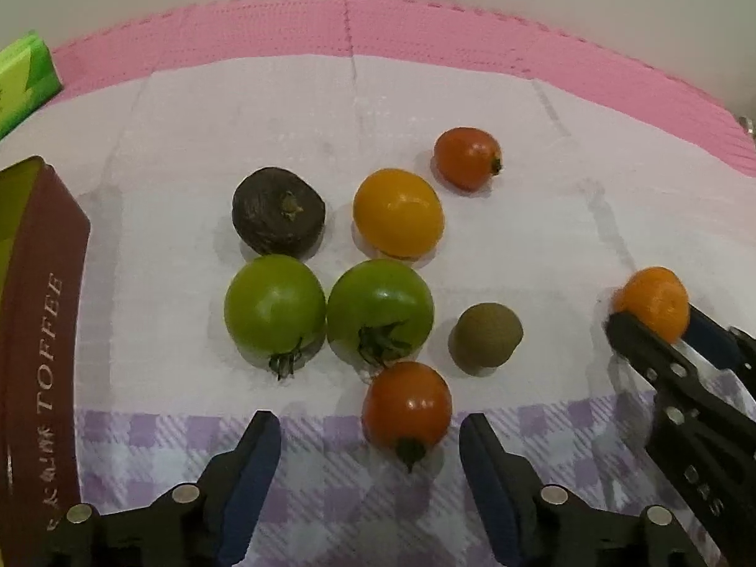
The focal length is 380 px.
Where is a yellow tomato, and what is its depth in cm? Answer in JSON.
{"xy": [398, 212], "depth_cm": 14.2}
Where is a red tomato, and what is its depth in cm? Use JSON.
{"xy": [407, 405], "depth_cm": 11.2}
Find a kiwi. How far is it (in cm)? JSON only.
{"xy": [485, 338], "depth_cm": 13.1}
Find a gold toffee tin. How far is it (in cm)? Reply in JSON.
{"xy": [38, 333], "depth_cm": 10.7}
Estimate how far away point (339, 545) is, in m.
0.116
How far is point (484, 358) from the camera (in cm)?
13.3
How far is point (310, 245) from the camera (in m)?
0.154
